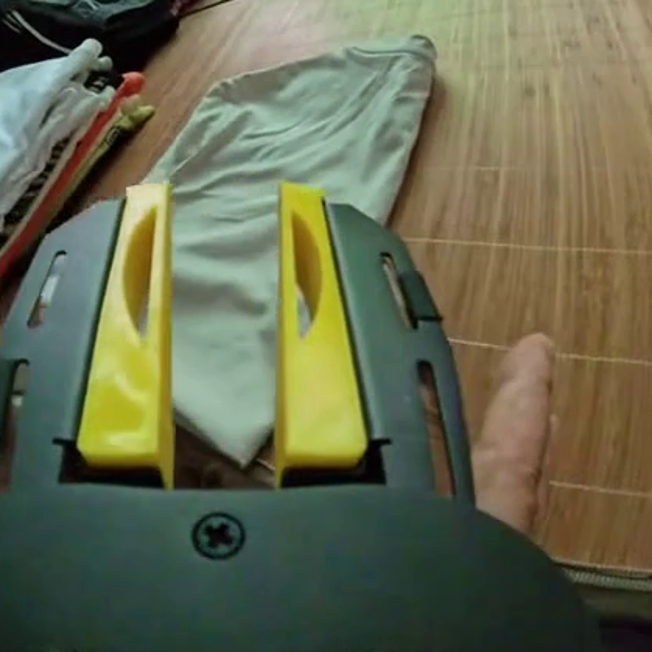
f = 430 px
### What is the distance between the camera and point x=240, y=396? Measure in cm.
I'd say 30.3 cm.

### Depth reading at point x=363, y=150? Measure in cm.
37.1 cm or so.

### In terms of depth, which comes first from the camera: point x=434, y=61 or point x=403, y=358?
Point x=403, y=358 is closer to the camera.

### Out of point x=500, y=294 and point x=425, y=204, which is closer in?
Looks like point x=500, y=294.

### Please tell me the depth of point x=537, y=49 as seen from the camera. Measure in cm.
35.6 cm or so.

### What distance is there between point x=434, y=61 and point x=240, y=396? Measure in cm.
Just about 35.5 cm.

